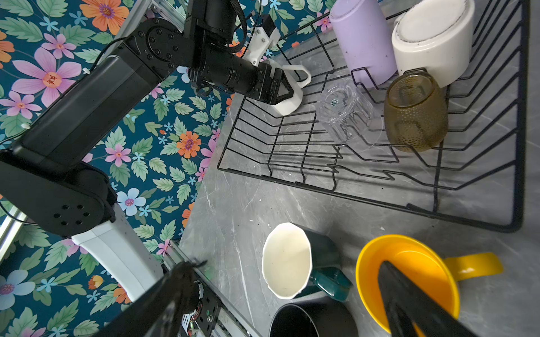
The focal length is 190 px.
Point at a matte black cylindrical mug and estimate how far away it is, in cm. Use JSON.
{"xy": [321, 317], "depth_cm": 22.2}
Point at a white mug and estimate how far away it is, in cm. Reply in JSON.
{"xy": [289, 108], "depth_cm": 48.3}
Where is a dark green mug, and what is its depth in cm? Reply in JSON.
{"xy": [301, 254], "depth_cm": 32.4}
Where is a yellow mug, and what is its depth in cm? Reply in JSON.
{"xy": [482, 264], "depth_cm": 15.4}
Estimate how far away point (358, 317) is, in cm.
26.5
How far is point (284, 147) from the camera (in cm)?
48.9
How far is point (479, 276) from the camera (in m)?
0.21
